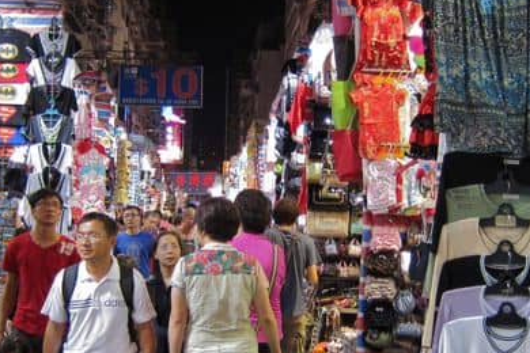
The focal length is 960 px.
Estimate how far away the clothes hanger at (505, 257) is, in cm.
385.2
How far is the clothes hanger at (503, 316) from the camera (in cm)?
378.1
